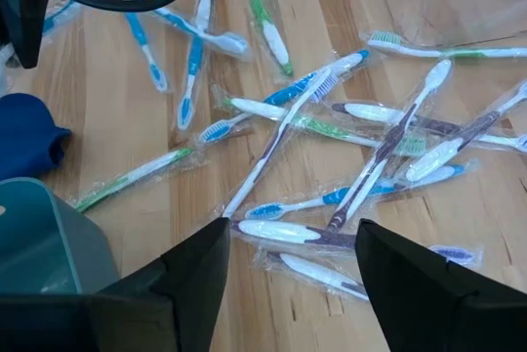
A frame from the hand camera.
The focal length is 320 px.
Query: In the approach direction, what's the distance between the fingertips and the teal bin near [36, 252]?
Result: Roughly 13.6 cm
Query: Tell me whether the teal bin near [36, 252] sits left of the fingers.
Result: Yep
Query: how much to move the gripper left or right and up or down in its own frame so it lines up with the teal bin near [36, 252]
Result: Left by 20.8 cm, down by 10.2 cm
